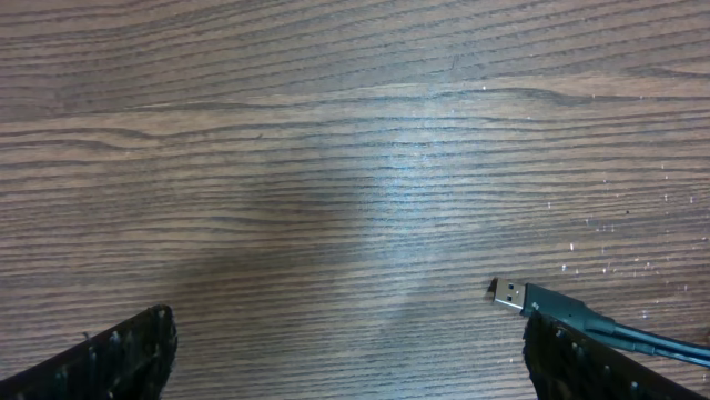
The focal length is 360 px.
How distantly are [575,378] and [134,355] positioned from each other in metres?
0.10

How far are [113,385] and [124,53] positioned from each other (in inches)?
6.20

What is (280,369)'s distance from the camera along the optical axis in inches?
6.60

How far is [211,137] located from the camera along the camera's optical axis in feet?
0.56

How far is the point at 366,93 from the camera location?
6.81 inches

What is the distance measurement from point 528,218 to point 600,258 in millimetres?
41

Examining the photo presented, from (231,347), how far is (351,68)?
14.3cm

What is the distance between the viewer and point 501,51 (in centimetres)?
17.6

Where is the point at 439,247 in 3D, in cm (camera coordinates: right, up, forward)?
(4.0, -2.2, 17.2)

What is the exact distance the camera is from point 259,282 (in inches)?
6.64

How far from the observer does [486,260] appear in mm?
172

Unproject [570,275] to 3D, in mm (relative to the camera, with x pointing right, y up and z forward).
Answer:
(104, -36, 173)

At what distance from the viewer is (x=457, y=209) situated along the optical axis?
0.566 feet

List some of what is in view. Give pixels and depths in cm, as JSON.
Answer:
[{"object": "plug", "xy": [509, 295], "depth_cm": 16.4}]

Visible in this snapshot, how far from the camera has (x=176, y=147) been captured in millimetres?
169
